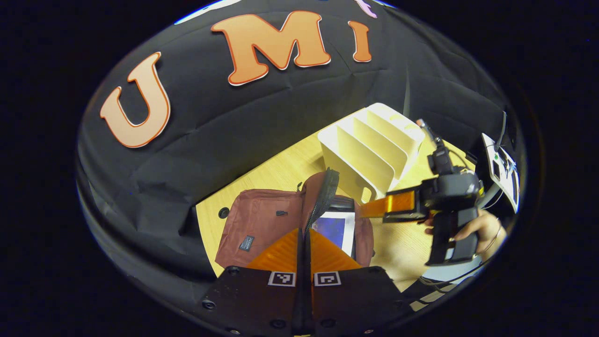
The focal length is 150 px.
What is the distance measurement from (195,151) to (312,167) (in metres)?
0.46

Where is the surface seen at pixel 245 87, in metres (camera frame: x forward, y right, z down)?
(0.366, -0.162, -0.290)

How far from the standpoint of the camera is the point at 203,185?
545 millimetres

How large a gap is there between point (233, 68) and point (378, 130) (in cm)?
55.1

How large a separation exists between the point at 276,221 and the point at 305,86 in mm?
532

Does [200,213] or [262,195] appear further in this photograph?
[200,213]

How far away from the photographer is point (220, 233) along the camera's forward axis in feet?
1.56

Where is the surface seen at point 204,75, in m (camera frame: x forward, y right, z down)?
(0.265, -0.258, -0.299)

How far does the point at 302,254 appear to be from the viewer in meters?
0.09

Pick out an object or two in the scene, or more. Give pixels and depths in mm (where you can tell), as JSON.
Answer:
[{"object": "top book", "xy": [333, 228]}, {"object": "maroon schoolbag", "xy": [262, 224], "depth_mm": 383}, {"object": "wooden table", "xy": [281, 172], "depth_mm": 627}]

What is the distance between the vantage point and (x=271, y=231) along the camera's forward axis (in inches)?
14.49

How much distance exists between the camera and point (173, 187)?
45.0 centimetres

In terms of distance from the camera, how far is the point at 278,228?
1.221 feet

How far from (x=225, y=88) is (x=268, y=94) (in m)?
0.15

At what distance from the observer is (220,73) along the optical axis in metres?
0.29

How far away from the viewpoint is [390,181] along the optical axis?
1.219 ft

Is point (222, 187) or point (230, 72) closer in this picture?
point (230, 72)
